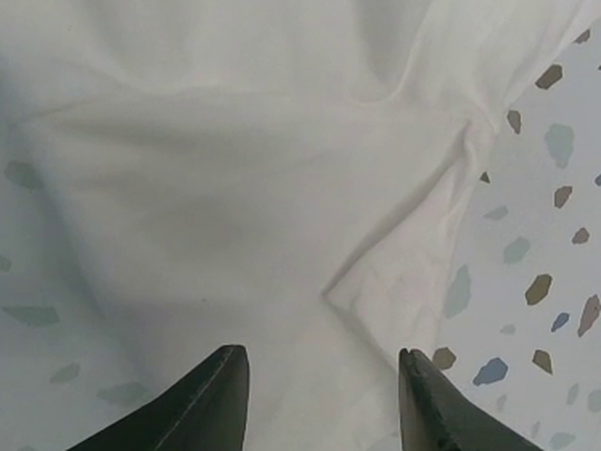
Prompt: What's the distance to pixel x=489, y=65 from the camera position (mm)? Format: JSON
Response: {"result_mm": 229}

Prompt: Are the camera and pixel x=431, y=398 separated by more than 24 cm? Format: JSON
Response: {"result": false}

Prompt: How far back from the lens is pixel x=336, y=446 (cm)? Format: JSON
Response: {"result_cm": 24.3}

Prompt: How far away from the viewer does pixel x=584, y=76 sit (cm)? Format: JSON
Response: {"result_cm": 24.9}

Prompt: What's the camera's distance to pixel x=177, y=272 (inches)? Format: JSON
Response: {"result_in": 7.9}

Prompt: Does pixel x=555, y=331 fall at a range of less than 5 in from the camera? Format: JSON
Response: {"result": false}

